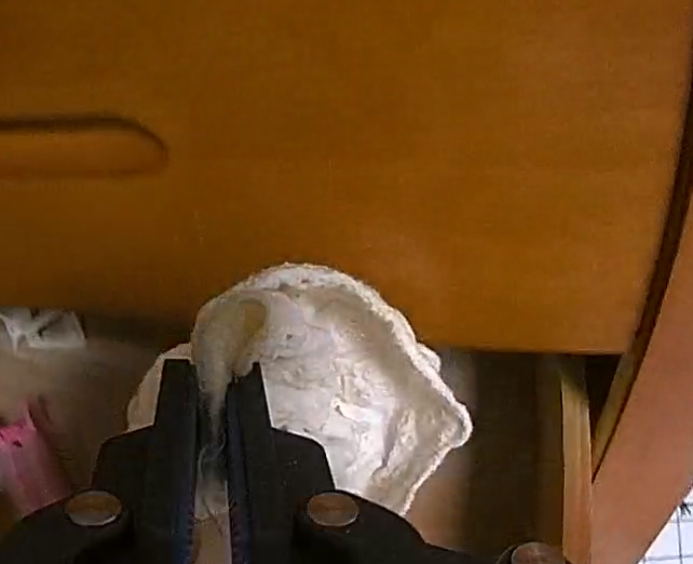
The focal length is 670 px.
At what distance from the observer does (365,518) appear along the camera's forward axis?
82mm

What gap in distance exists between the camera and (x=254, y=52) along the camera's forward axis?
163 mm

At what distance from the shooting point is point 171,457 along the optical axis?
9.2cm

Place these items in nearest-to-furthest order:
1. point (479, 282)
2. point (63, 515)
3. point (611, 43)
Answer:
point (63, 515), point (611, 43), point (479, 282)

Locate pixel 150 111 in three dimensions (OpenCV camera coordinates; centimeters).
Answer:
(-5.5, -4.9, 18.0)

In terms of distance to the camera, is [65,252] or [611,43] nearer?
[611,43]

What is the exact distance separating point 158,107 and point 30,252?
0.092 m

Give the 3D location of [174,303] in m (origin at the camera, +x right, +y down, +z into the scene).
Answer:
(-0.062, 0.008, 0.235)

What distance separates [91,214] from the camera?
21.3cm

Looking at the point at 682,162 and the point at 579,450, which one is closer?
the point at 682,162

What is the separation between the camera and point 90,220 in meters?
0.215

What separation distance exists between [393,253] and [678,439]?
0.447 ft

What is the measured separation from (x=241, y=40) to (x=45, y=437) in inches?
8.52

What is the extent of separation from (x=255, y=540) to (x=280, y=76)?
123mm

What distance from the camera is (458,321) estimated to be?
214 millimetres

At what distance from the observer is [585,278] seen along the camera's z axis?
0.194 metres

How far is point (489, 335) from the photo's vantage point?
21.6 cm

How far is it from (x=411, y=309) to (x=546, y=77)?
8.8cm

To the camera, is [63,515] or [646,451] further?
[646,451]

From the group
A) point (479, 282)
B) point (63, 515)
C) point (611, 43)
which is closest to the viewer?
point (63, 515)

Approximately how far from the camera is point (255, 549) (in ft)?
0.260

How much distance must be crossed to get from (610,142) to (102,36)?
0.461ft

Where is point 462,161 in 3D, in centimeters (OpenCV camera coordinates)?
(3.2, -3.1, 17.6)
